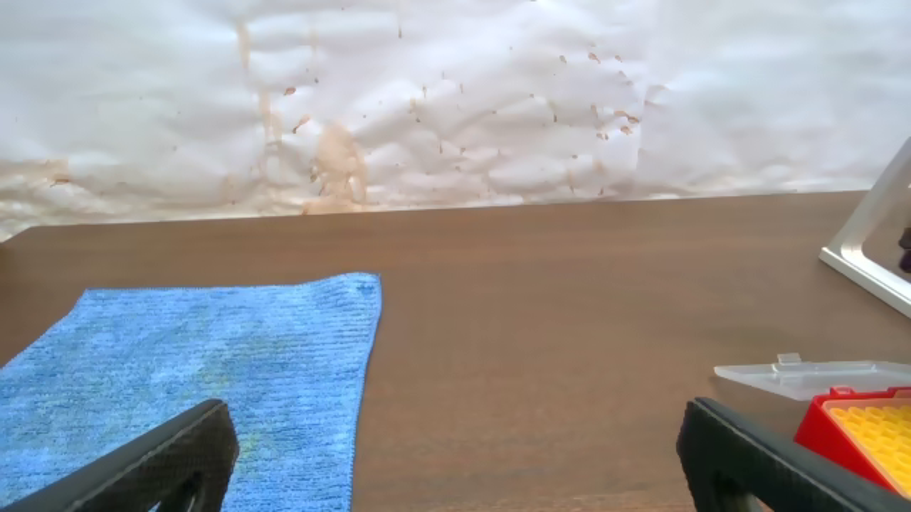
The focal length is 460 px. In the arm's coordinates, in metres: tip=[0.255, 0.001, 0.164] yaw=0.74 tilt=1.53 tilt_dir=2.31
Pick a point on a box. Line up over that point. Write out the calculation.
Box: pixel (861, 425)
Where the gripper would land: below the image
Offset right in the image ≈ 0.205 m
Offset up in the image ≈ 0.110 m
Image right, in the arm's axes = (cos(yaw), sin(yaw)) = (cos(0.74), sin(0.74)) = (0.738, 0.674)
Image up, in the arm's axes = (-sin(yaw), cos(yaw)) = (-0.674, 0.738)
Move = offset right * image right + offset up * image up = 0.205 * (0.738, 0.674) + 0.110 * (-0.674, 0.738) = (0.077, 0.219) m
Goal = tip + move = (0.255, 0.001) + (0.077, 0.219) = (0.332, 0.220) m
Length of the move = sqrt(0.077^2 + 0.219^2) = 0.232 m
Already lined up (within 0.02 m)? 0.232 >= 0.02, so no
